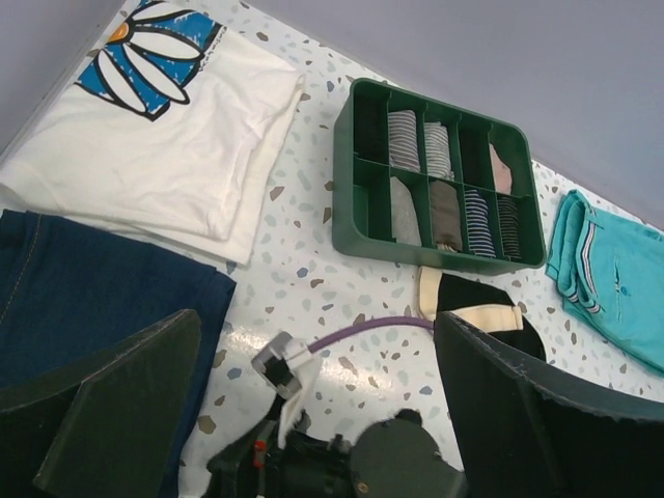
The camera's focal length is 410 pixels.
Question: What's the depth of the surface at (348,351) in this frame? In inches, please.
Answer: Close to 19.9 in.

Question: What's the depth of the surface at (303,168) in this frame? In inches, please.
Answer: Close to 22.0 in.

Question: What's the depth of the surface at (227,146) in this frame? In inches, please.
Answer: Close to 19.6 in.

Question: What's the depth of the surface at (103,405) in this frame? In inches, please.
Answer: Close to 3.4 in.

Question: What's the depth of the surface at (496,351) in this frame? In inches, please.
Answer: Close to 4.0 in.

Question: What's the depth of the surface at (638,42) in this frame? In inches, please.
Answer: Close to 20.9 in.

